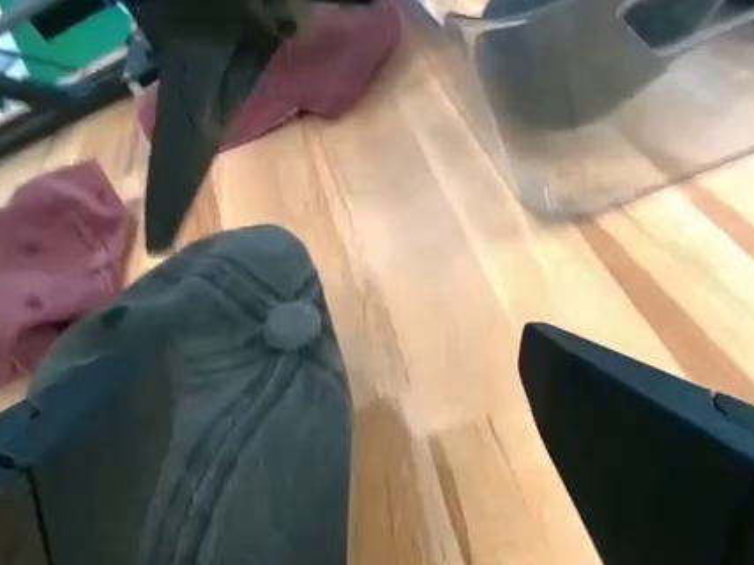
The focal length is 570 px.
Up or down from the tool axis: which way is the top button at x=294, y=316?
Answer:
down
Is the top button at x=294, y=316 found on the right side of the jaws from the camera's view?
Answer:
no
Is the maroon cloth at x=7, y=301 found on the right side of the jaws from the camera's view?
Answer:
no
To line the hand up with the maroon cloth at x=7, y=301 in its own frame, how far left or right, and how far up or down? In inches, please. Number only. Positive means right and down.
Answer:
-7.1, 3.3
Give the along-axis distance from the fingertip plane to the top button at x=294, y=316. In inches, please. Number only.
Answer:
2.2
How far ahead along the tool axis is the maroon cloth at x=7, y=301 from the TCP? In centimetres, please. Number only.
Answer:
19.2
